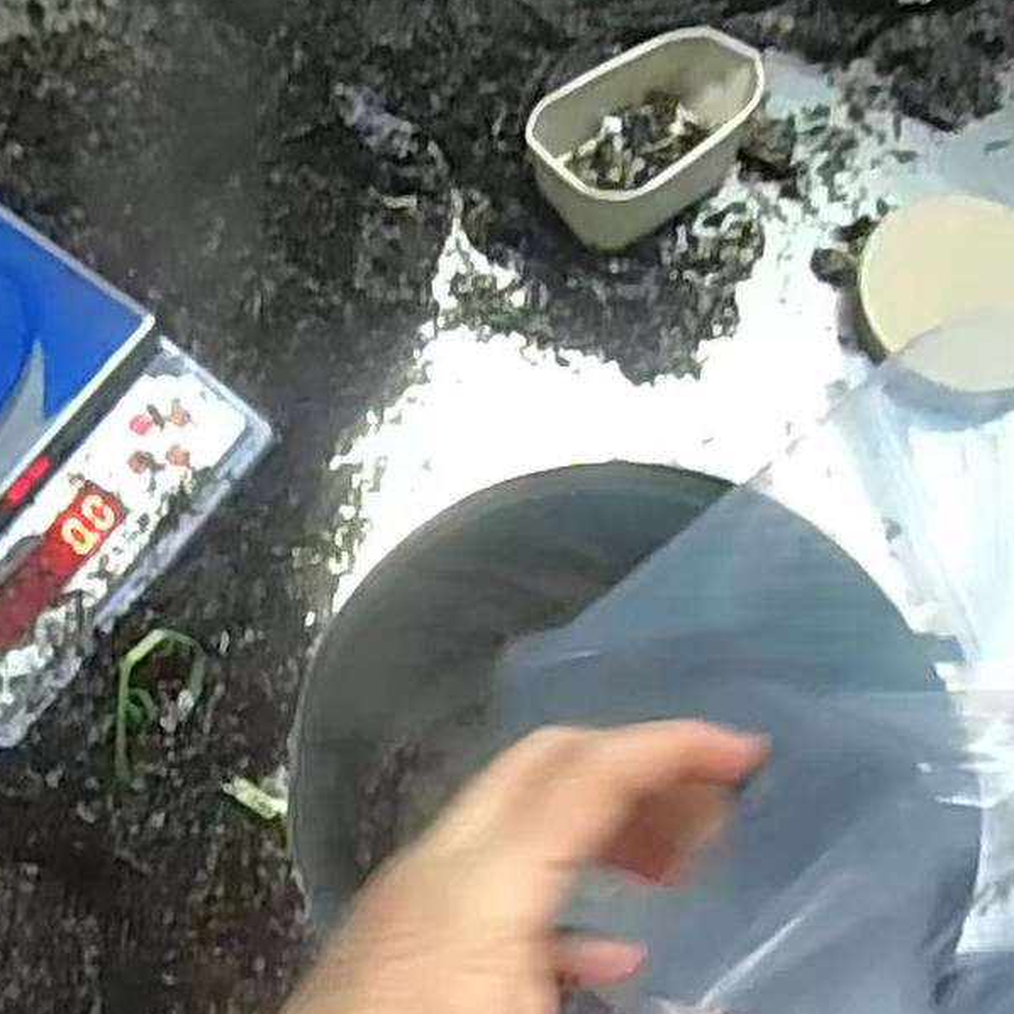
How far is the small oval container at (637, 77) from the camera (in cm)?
91.5
